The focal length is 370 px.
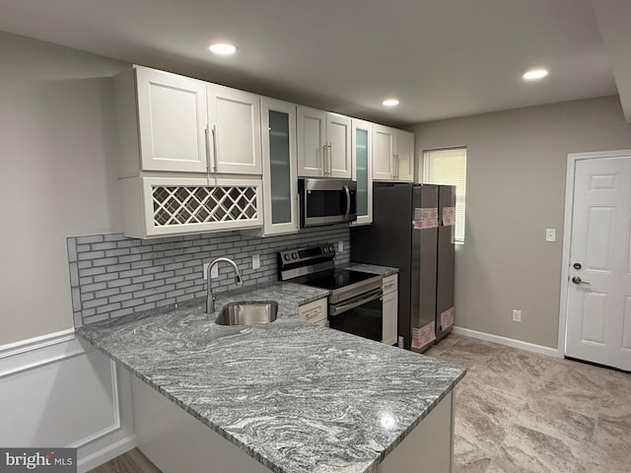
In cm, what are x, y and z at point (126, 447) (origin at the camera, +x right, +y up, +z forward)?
(-118, -132, 231)

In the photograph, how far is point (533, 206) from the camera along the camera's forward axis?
3.56 meters

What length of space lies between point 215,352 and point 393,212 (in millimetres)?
2318

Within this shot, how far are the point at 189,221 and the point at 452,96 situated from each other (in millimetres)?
2304

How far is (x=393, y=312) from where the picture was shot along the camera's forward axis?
3553 millimetres

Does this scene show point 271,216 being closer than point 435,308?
Yes

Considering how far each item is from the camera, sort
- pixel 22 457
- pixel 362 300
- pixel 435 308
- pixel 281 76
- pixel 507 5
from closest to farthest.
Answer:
pixel 507 5 < pixel 22 457 < pixel 281 76 < pixel 362 300 < pixel 435 308

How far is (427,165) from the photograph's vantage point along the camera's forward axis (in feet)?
14.1

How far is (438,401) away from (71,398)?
2004 millimetres

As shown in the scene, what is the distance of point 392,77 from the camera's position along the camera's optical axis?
2.53 metres

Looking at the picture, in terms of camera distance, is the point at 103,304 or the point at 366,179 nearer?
the point at 103,304

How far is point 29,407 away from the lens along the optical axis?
1.95 metres

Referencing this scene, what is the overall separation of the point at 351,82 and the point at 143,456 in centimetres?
280

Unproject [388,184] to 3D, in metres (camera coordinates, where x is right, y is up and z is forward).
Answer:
(0.79, 0.55, 3.96)

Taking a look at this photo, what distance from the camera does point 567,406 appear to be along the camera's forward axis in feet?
8.98

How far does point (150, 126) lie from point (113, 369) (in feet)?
4.80

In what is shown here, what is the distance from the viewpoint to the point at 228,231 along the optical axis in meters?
2.60

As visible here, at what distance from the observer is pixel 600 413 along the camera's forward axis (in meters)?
2.64

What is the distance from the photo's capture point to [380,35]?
6.07 feet

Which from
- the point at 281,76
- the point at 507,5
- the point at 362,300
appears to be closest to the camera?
the point at 507,5

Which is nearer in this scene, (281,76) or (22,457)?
(22,457)

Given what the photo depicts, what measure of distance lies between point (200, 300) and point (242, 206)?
2.37ft

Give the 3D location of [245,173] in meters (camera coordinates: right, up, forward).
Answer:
(-0.46, 0.41, 2.44)
